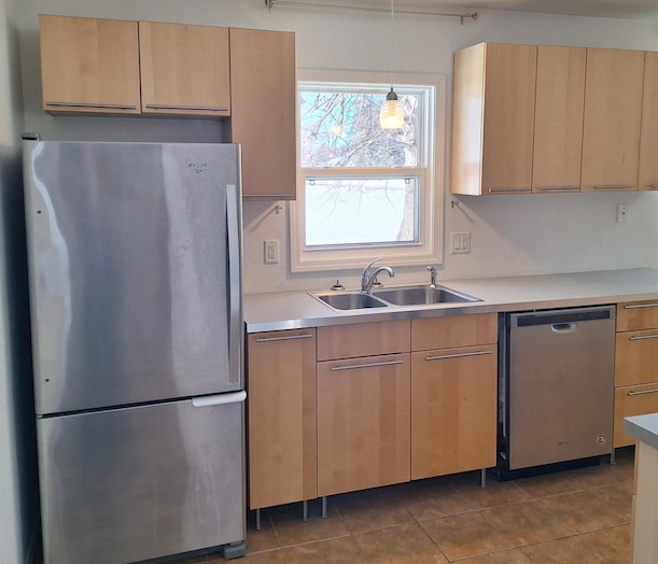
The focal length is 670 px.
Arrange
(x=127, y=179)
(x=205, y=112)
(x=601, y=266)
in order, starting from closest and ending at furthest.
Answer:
(x=127, y=179) < (x=205, y=112) < (x=601, y=266)

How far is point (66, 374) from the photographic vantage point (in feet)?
7.64

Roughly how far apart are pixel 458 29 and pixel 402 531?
249 cm

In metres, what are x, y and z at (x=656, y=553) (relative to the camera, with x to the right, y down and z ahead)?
(0.76, 0.63, 1.55)

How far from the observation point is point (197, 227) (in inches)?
95.4

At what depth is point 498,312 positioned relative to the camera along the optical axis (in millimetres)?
3046

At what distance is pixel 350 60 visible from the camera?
3334mm

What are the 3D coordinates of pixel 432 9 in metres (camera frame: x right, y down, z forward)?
(0.53, -1.39, 3.42)

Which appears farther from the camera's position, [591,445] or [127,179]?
[591,445]

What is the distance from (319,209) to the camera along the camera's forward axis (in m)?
3.46

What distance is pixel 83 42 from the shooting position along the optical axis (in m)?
2.63

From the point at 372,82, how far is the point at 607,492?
229cm

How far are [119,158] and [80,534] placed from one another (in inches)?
53.0

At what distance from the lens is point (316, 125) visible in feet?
11.1

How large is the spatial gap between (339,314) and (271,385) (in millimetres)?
408

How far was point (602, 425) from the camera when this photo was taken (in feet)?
10.8

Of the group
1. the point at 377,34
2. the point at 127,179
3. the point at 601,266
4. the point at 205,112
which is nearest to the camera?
the point at 127,179

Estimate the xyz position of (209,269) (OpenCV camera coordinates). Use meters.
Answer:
(-0.44, -0.05, 2.45)

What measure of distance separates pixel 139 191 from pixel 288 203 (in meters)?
1.08

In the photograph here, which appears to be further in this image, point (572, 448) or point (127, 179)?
point (572, 448)

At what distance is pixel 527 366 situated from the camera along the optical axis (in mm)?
3098

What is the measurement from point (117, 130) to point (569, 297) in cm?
221

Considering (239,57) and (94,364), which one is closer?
(94,364)
